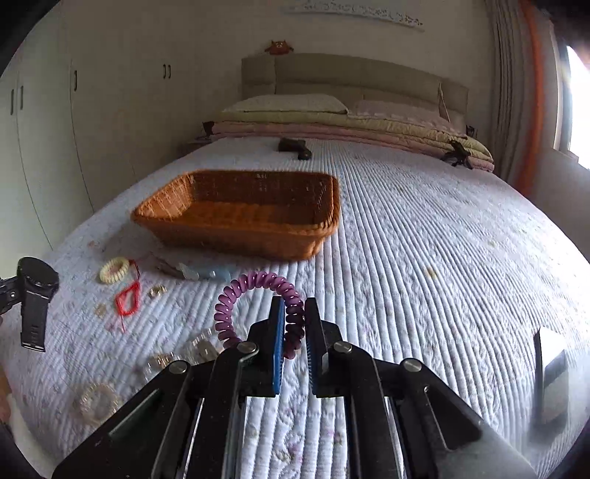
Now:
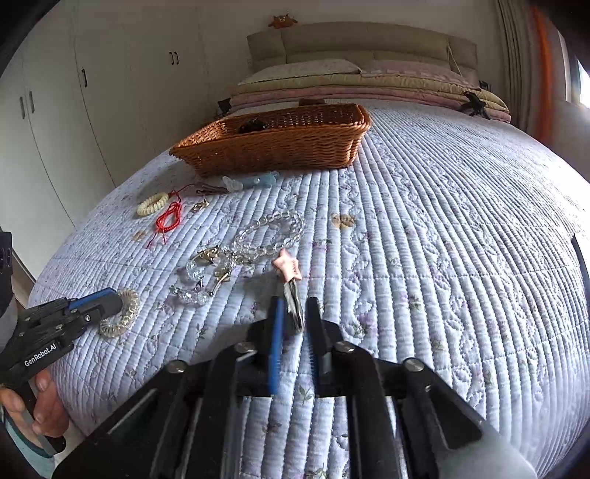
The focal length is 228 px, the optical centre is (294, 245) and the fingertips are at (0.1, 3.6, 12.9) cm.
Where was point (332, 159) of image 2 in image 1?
[293, 254]
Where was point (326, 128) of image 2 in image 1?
[288, 229]
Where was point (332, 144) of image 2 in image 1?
[293, 243]
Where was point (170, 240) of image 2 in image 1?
[129, 329]
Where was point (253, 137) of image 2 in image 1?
[211, 228]
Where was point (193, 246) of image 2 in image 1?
[149, 343]
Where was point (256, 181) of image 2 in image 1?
[211, 274]
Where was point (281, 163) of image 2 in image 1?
[241, 250]
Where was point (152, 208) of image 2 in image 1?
[113, 277]
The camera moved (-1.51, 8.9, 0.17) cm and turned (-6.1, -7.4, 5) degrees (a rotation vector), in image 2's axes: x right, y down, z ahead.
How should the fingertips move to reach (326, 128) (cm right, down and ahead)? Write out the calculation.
In image 1: (288, 229)
Lens distortion: too large to triangulate
Depth by eye ~ 22.0 cm
Right of the camera ~ 3.5 cm
Down from the camera ~ -12.6 cm
From the fingertips = (right, down, depth) - fingertips = (3.5, -12.6, 22.0) - (0.1, 3.6, 12.9) = (3.4, -16.2, 9.1) cm
Would closing now pinch that exact spot? no
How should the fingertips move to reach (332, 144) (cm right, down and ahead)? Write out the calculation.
In image 1: (293, 243)
Lens distortion: too large to triangulate
Depth by eye ~ 24.5 cm
Right of the camera ~ 4.5 cm
Down from the camera ~ -11.8 cm
From the fingertips = (right, down, depth) - fingertips = (4.5, -11.8, 24.5) - (0.1, 3.6, 12.9) = (4.4, -15.4, 11.6) cm
Would closing now pinch that exact spot? no
